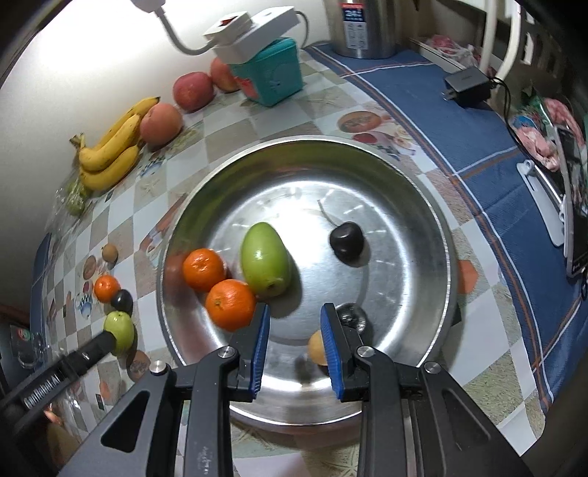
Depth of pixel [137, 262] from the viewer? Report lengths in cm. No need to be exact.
23 centimetres
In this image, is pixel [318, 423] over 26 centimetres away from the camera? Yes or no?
no
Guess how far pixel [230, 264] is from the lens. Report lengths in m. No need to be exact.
0.20 metres
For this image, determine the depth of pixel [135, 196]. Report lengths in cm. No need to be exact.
27 centimetres
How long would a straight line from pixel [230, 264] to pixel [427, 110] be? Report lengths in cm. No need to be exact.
30 centimetres
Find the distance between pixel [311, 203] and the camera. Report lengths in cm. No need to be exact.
20 centimetres
